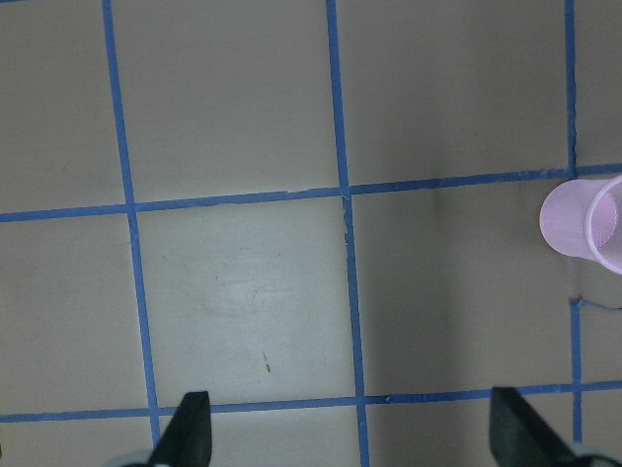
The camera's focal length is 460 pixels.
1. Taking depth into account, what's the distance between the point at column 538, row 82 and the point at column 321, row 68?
9.0 inches
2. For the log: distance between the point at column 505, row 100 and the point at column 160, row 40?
14.7 inches
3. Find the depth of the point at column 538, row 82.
18.9 inches
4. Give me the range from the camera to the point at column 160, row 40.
19.4 inches
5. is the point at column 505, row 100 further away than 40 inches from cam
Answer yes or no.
no
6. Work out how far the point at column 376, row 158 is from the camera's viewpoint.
19.5 inches
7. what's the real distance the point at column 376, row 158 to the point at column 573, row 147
8.1 inches
